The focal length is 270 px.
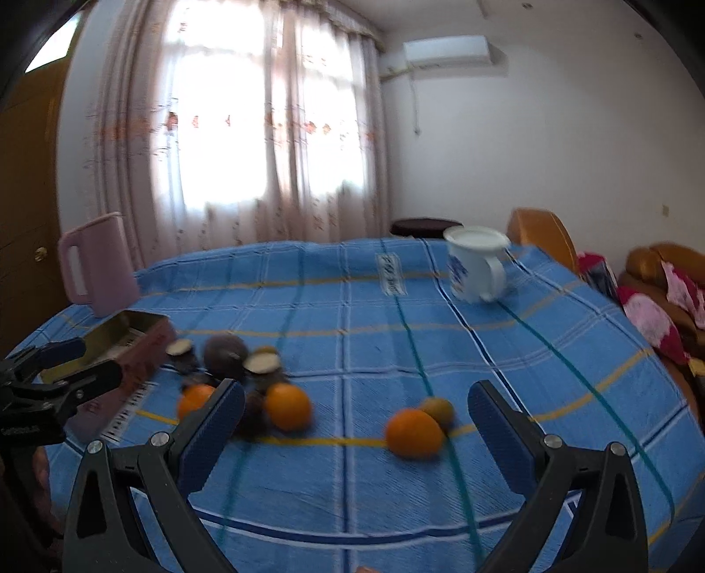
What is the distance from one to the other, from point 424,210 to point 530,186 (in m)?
1.046

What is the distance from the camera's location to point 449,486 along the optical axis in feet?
0.446

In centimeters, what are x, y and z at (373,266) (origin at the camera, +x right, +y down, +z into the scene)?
(3.1, -6.4, 46.3)

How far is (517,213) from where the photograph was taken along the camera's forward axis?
120.1 cm

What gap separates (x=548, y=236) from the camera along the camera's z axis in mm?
1004

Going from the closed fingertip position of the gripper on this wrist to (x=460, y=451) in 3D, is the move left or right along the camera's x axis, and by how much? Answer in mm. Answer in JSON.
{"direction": "right", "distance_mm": 73}

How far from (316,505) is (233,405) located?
9.7 cm

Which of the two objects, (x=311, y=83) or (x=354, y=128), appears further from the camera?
(x=354, y=128)

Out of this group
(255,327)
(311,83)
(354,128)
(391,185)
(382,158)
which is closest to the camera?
(255,327)

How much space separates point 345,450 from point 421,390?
0.289ft

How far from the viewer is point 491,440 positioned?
0.264 feet

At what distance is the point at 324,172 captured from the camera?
177.0cm

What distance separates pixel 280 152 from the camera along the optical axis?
135.6 centimetres

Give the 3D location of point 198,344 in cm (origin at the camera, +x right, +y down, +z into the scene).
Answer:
(-20.6, 5.4, 30.9)

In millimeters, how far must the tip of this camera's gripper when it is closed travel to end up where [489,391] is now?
63

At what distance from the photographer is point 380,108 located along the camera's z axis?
2004 millimetres

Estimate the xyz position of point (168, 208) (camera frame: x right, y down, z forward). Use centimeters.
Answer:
(-85.0, -43.3, 95.9)

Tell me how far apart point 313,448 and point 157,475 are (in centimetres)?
14.8

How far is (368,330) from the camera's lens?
1.060 ft

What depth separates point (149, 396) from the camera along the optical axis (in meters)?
0.216

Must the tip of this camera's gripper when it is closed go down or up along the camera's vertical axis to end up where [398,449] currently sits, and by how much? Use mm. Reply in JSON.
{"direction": "down", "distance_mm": 61}

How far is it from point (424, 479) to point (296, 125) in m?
1.813

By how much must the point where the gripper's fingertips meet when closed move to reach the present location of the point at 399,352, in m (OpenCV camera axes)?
(0.045, 0.015, 0.148)

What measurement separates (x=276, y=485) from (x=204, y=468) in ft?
0.351

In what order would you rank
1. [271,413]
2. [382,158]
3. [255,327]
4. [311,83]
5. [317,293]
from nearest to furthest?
[271,413]
[255,327]
[317,293]
[311,83]
[382,158]

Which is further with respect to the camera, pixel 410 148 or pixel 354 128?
pixel 410 148

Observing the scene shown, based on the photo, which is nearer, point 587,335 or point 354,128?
point 587,335
